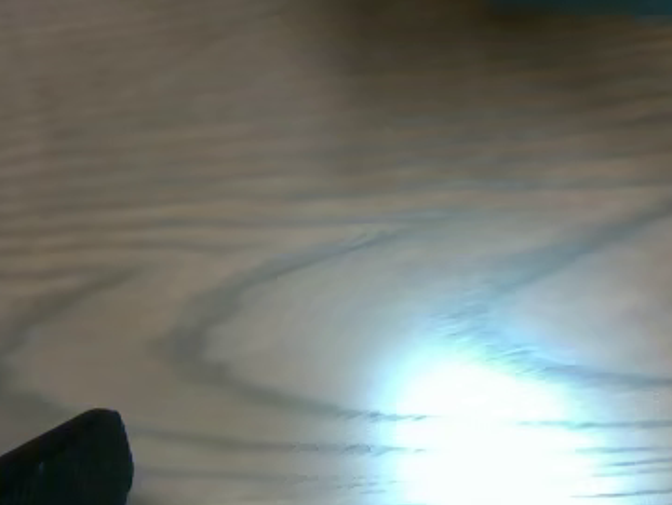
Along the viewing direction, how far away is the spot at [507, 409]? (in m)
~0.223 metres
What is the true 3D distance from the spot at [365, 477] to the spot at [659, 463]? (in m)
~0.111 metres
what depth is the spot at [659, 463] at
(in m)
~0.215 metres
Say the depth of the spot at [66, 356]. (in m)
~0.254 metres
